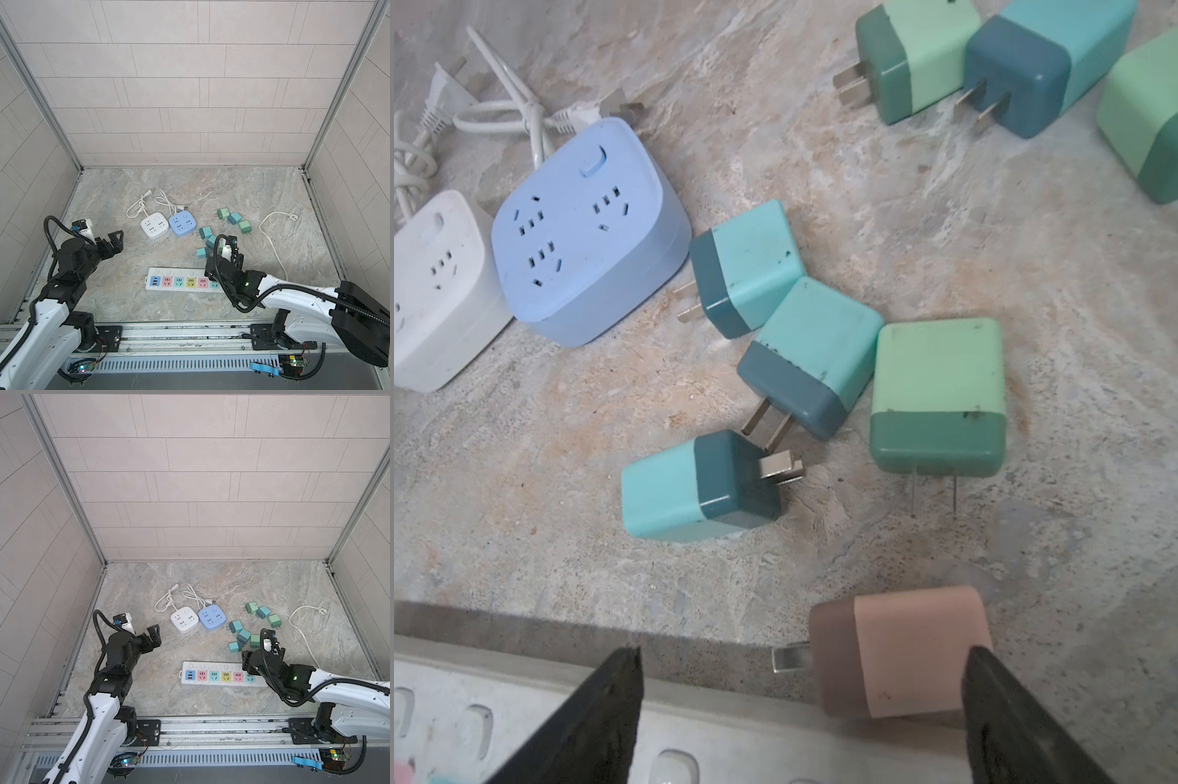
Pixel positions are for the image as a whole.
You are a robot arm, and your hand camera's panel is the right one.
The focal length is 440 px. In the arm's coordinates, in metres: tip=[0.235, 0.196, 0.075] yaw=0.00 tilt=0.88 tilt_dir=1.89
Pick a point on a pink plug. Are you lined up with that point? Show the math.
Pink plug: pixel (905, 652)
Going straight down, the gripper lands at: (827, 655)
Offset right in the picture ≈ 0.021 m
Offset up in the picture ≈ 0.001 m
Picture right, in the arm's axes = (cos(yaw), sin(yaw)) = (cos(0.00), sin(0.00)) = (1.000, 0.000)
Picture up, in the arm's axes = (-sin(yaw), cos(yaw)) = (0.000, 1.000)
Move = offset right × picture right + offset up × picture up = 0.021 × (1.000, 0.000) + 0.001 × (0.000, 1.000) = (0.021, 0.001) m
New position = tip + move = (0.235, 0.196) + (0.021, 0.001) = (0.256, 0.197) m
Distance to move = √(0.021² + 0.001²) = 0.021 m
Lined up (within 0.02 m)? 0.021 ≥ 0.02, so no
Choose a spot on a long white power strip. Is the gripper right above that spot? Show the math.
Long white power strip: pixel (458, 699)
Going straight down, the gripper lands at: (827, 655)
Offset right in the picture ≈ -0.144 m
Offset up in the picture ≈ -0.019 m
Picture right, in the arm's axes = (cos(yaw), sin(yaw)) = (cos(0.00), sin(0.00)) = (1.000, 0.000)
Picture up, in the arm's axes = (-sin(yaw), cos(yaw)) = (0.000, 1.000)
Move = offset right × picture right + offset up × picture up = -0.144 × (1.000, 0.000) + (-0.019) × (0.000, 1.000) = (-0.144, -0.019) m
New position = tip + move = (0.235, 0.196) + (-0.144, -0.019) = (0.091, 0.177) m
Distance to move = √((-0.144)² + (-0.019)²) = 0.145 m
Lined up (within 0.02 m)? 0.145 ≥ 0.02, so no
